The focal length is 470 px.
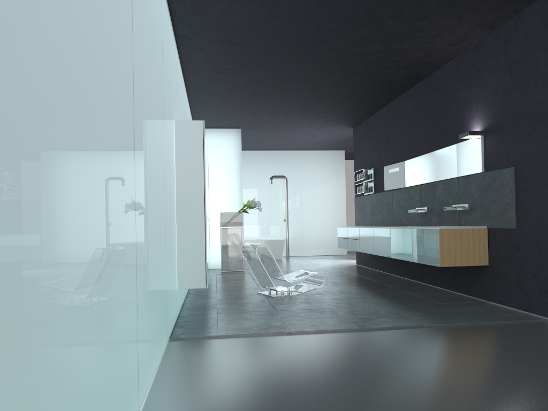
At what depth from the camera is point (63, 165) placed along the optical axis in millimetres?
1596

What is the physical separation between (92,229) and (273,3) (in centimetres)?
451

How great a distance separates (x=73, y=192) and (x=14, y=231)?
1.71ft

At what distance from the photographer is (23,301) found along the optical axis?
1246 mm

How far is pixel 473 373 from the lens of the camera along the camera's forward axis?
373 cm

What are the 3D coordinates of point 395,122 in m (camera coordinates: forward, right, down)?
(10.17, 2.60, -1.99)

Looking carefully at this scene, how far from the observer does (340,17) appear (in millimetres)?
6019

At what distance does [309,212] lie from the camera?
16.9m

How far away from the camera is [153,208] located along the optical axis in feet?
13.0

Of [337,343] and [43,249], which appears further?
[337,343]

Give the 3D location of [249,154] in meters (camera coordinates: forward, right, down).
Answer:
(16.70, -0.86, -2.16)

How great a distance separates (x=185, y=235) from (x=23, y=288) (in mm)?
4998

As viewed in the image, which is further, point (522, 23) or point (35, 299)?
point (522, 23)

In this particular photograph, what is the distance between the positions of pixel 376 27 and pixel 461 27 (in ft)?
3.80

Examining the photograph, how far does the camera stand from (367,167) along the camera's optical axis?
12.0m

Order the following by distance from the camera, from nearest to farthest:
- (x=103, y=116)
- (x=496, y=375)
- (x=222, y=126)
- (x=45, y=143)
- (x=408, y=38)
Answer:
(x=45, y=143)
(x=103, y=116)
(x=496, y=375)
(x=408, y=38)
(x=222, y=126)

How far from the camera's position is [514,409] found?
9.88ft

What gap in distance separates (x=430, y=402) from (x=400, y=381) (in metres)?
0.43

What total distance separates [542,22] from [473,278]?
360 cm

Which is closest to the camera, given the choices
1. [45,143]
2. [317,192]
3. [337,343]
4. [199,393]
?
[45,143]

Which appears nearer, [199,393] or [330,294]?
[199,393]

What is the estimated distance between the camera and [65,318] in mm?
1582

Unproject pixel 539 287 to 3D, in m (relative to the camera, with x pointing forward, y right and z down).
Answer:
(5.74, 3.21, 0.86)
